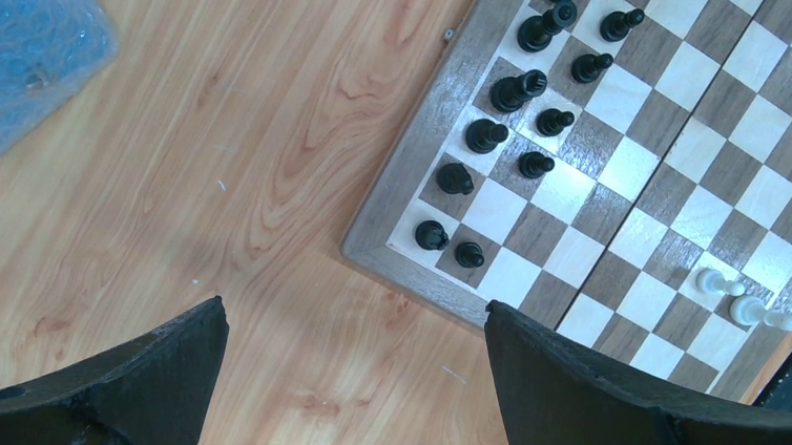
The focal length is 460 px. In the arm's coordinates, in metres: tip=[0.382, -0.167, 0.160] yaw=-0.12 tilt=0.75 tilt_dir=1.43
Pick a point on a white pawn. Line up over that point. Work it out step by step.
White pawn: at (712, 282)
Spot straight below the gripper: (352, 257)
Offset right in the image ≈ 0.224 m
Offset up in the image ≈ -0.013 m
Image right, in the arm's axes = (cos(yaw), sin(yaw)) = (cos(-0.12), sin(-0.12)) = (0.993, -0.120)
Image up, in the arm's axes = (-sin(yaw), cos(yaw)) = (0.120, 0.993)
Move = offset right × image right + offset up × image up = 0.224 × (0.993, -0.120) + (-0.013) × (0.120, 0.993) = (0.221, -0.040) m
Target = tip + move = (0.382, -0.167) + (0.221, -0.040) = (0.603, -0.207) m
Length of the move = √(0.221² + (-0.040)²) = 0.225 m
Lined up before the move (within 0.02 m)? 0.225 ≥ 0.02, so no
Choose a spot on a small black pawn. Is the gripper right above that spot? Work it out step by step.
Small black pawn: at (622, 25)
Spot straight below the gripper: (352, 257)
Offset right in the image ≈ 0.147 m
Offset up in the image ≈ 0.133 m
Image right, in the arm's axes = (cos(yaw), sin(yaw)) = (cos(-0.12), sin(-0.12)) = (0.993, -0.120)
Image up, in the arm's axes = (-sin(yaw), cos(yaw)) = (0.120, 0.993)
Move = offset right × image right + offset up × image up = 0.147 × (0.993, -0.120) + 0.133 × (0.120, 0.993) = (0.162, 0.114) m
Target = tip + move = (0.382, -0.167) + (0.162, 0.114) = (0.544, -0.053) m
Length of the move = √(0.162² + 0.114²) = 0.198 m
Lined up (within 0.02 m)? 0.198 ≥ 0.02, so no
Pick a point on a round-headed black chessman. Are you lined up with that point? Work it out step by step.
Round-headed black chessman: at (486, 133)
Spot straight below the gripper: (352, 257)
Offset right in the image ≈ 0.072 m
Offset up in the image ≈ 0.071 m
Image right, in the arm's axes = (cos(yaw), sin(yaw)) = (cos(-0.12), sin(-0.12)) = (0.993, -0.120)
Image up, in the arm's axes = (-sin(yaw), cos(yaw)) = (0.120, 0.993)
Move = offset right × image right + offset up × image up = 0.072 × (0.993, -0.120) + 0.071 × (0.120, 0.993) = (0.080, 0.062) m
Target = tip + move = (0.382, -0.167) + (0.080, 0.062) = (0.462, -0.105) m
Length of the move = √(0.080² + 0.062²) = 0.101 m
Lined up (within 0.02 m)? 0.101 ≥ 0.02, so no
